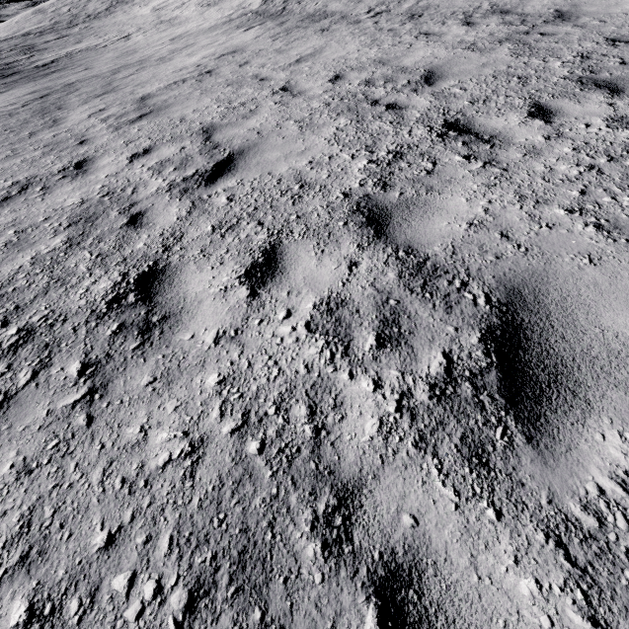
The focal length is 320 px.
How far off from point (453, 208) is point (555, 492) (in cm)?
232

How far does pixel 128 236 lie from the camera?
3419 millimetres

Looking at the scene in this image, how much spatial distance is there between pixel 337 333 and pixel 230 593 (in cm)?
141

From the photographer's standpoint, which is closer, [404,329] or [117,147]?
[404,329]

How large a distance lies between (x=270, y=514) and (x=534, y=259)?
7.92ft

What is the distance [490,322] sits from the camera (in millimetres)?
2007

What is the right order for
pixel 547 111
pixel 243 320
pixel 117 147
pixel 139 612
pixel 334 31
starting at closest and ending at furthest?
pixel 139 612 → pixel 243 320 → pixel 547 111 → pixel 117 147 → pixel 334 31

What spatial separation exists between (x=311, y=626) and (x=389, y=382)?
3.63 ft

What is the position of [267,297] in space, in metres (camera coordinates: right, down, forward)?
(-0.37, -0.13, 2.47)

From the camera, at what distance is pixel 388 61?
6.60m

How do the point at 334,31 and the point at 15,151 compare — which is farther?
the point at 334,31

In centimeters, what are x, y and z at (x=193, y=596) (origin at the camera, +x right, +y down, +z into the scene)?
(-50, 116, 130)

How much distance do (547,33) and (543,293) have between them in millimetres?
7383

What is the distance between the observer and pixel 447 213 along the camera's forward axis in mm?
2851

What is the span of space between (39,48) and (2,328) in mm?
30167

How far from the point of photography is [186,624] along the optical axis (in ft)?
4.08

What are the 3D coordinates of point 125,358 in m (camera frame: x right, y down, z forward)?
(-1.33, 0.31, 2.23)

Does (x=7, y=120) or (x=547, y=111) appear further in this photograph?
(x=7, y=120)

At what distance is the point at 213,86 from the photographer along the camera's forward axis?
766 centimetres

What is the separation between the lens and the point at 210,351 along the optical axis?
86.3 inches

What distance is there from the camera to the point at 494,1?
8.61m

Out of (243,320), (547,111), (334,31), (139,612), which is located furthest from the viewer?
(334,31)

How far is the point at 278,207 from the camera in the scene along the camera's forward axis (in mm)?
3358
